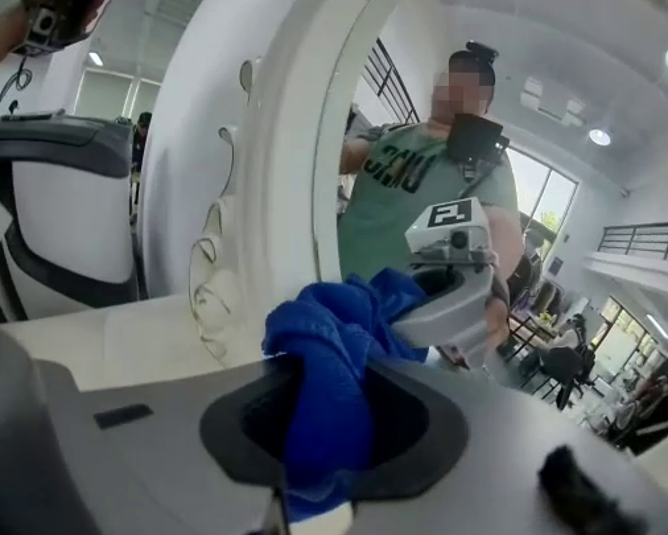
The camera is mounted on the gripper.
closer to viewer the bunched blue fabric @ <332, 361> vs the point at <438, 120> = The bunched blue fabric @ <332, 361>
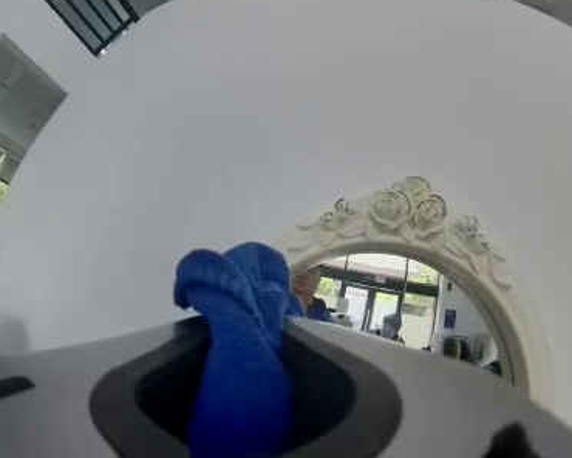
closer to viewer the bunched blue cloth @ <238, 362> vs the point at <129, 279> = The bunched blue cloth @ <238, 362>
